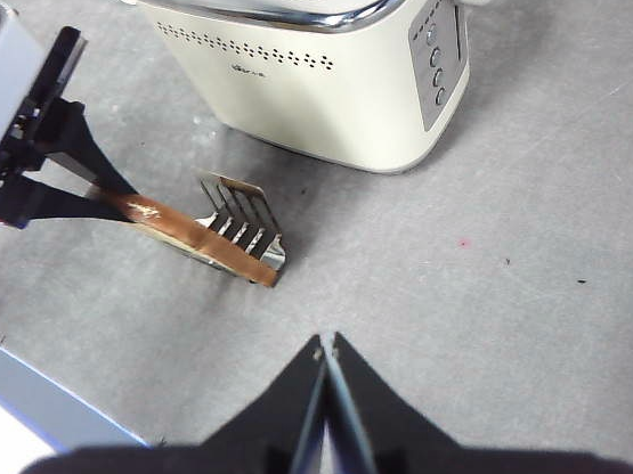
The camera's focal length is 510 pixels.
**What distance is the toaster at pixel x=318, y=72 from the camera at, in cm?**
36.9

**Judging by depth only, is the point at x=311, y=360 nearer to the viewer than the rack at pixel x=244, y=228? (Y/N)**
Y

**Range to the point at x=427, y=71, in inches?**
15.2

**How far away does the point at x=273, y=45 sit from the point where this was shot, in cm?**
36.5

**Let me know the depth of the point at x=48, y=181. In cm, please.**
61.2

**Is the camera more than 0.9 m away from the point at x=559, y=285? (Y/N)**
N

